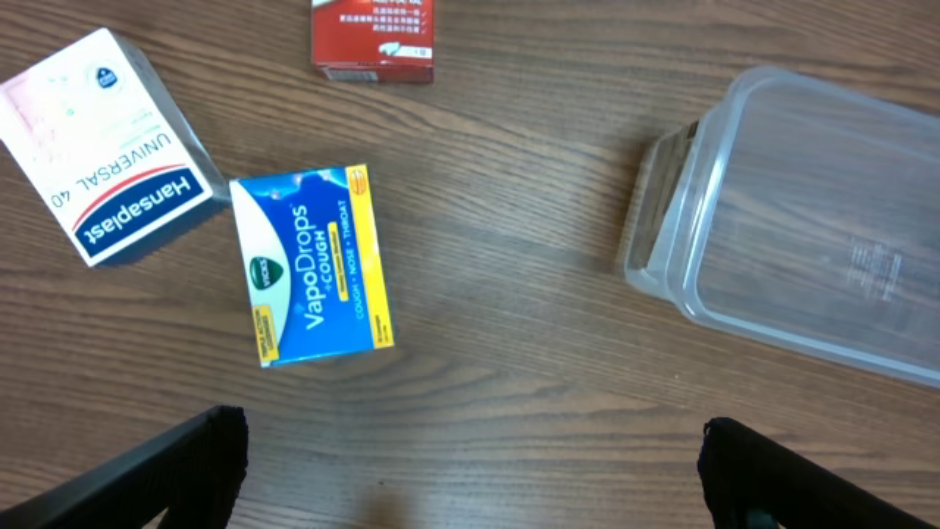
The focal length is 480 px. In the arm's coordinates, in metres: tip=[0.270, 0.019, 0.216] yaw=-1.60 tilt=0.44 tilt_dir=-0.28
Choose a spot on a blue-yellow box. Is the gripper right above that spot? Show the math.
Blue-yellow box: pixel (304, 219)
Where the gripper would land: (431, 305)
Offset right in the image: about -0.076 m
Offset up in the image: about 0.055 m
Image right, in the arm's axes = (cos(yaw), sin(yaw)) = (cos(-1.60), sin(-1.60)) = (-0.029, -1.000)
Image up, in the arm's axes = (-sin(yaw), cos(yaw)) = (1.000, -0.029)
Move = offset right * image right + offset up * image up = -0.076 * (-0.029, -1.000) + 0.055 * (1.000, -0.029) = (0.057, 0.074) m
Target = tip + move = (0.270, 0.019) + (0.057, 0.074) = (0.327, 0.093) m
Length of the move = sqrt(0.057^2 + 0.074^2) = 0.093 m
Lined up (within 0.02 m)? 0.093 >= 0.02, so no
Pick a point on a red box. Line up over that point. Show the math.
Red box: pixel (373, 34)
Where the gripper would land: (431, 305)
Offset right in the image: about -0.036 m
Offset up in the image: about 0.162 m
Image right, in the arm's axes = (cos(yaw), sin(yaw)) = (cos(-1.60), sin(-1.60)) = (-0.029, -1.000)
Image up, in the arm's axes = (-sin(yaw), cos(yaw)) = (1.000, -0.029)
Move = offset right * image right + offset up * image up = -0.036 * (-0.029, -1.000) + 0.162 * (1.000, -0.029) = (0.163, 0.031) m
Target = tip + move = (0.270, 0.019) + (0.163, 0.031) = (0.433, 0.050) m
Length of the move = sqrt(0.163^2 + 0.031^2) = 0.166 m
Lined up before the move (within 0.02 m)? 0.166 >= 0.02, so no
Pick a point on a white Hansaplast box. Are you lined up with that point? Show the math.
White Hansaplast box: pixel (96, 132)
Where the gripper would land: (431, 305)
Offset right in the image: about -0.185 m
Offset up in the image: about 0.100 m
Image right, in the arm's axes = (cos(yaw), sin(yaw)) = (cos(-1.60), sin(-1.60)) = (-0.029, -1.000)
Image up, in the arm's axes = (-sin(yaw), cos(yaw)) = (1.000, -0.029)
Move = offset right * image right + offset up * image up = -0.185 * (-0.029, -1.000) + 0.100 * (1.000, -0.029) = (0.105, 0.182) m
Target = tip + move = (0.270, 0.019) + (0.105, 0.182) = (0.375, 0.201) m
Length of the move = sqrt(0.105^2 + 0.182^2) = 0.210 m
Lined up (within 0.02 m)? 0.210 >= 0.02, so no
